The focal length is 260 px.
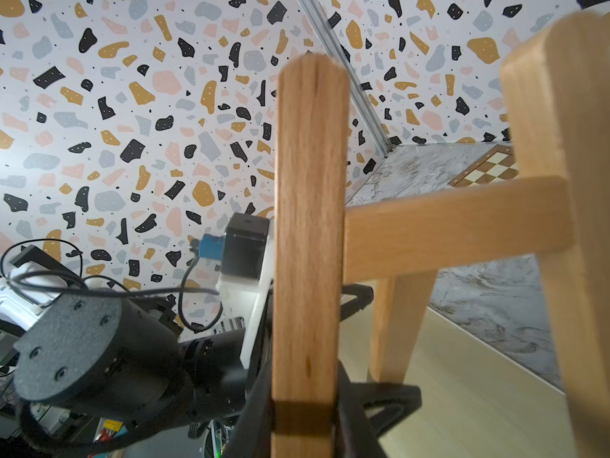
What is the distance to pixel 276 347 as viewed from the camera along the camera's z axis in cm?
7.0

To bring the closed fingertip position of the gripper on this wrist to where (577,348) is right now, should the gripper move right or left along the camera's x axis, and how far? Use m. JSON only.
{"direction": "right", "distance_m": 0.082}

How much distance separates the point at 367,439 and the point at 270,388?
1.23 inches

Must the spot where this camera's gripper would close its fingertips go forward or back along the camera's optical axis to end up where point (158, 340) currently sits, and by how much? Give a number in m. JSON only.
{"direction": "forward", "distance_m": 0.069}

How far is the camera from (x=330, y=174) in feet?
0.21

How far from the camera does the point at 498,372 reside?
0.32m

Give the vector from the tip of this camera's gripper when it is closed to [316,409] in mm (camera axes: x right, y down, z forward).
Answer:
(3, -3, -23)

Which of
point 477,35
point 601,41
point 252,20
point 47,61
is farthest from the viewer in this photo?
point 252,20

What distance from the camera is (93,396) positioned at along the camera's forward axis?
13.4cm

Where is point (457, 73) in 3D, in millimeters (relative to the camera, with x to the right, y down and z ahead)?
(329, -313, 554)

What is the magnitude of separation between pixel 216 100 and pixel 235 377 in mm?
668

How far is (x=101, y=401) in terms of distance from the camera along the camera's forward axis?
13.9cm

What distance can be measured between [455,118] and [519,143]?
666 mm

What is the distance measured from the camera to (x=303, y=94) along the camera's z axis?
0.204 ft

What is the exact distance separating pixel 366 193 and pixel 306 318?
723mm

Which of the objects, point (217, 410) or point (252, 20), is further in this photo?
point (252, 20)

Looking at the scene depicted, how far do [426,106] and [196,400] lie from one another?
74.6cm

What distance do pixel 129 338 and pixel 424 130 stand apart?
31.29 inches

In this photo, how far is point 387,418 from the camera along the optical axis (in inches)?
6.05

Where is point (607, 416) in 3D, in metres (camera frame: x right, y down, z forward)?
(0.087, 0.050, 0.075)

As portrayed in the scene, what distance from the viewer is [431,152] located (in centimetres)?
69.5

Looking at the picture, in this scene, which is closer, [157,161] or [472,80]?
[472,80]

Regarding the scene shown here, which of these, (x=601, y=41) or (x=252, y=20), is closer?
(x=601, y=41)

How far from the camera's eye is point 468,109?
59.1 centimetres

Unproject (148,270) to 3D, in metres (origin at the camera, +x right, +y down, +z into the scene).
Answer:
(-0.423, 0.105, 0.690)

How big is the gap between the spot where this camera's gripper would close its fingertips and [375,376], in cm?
8.0

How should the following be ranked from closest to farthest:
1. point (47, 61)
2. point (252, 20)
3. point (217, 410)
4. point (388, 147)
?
point (217, 410) → point (47, 61) → point (252, 20) → point (388, 147)
